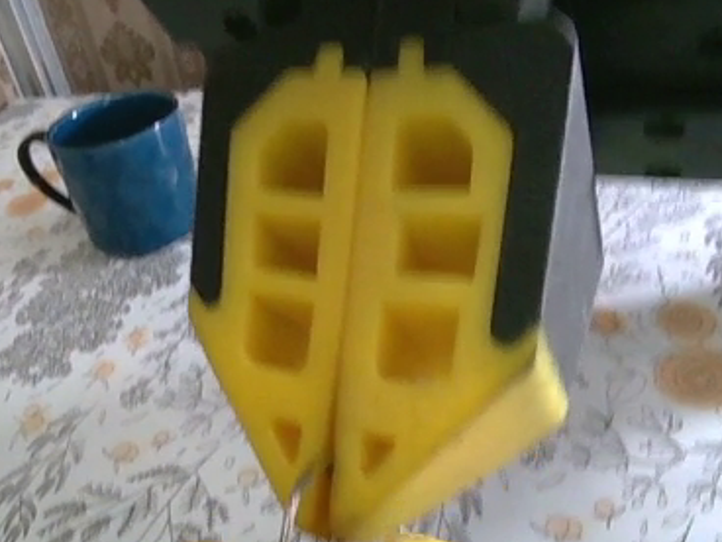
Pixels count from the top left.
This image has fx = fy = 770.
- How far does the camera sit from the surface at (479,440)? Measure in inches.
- 3.9 inches
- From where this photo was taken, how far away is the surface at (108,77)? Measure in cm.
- 83.7 centimeters
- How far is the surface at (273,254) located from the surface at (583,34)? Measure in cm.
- 5.8 centimeters
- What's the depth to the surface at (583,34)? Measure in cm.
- 12.1 centimeters
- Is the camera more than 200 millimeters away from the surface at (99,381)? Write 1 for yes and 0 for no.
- 1
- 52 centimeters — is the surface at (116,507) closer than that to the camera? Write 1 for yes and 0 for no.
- 1
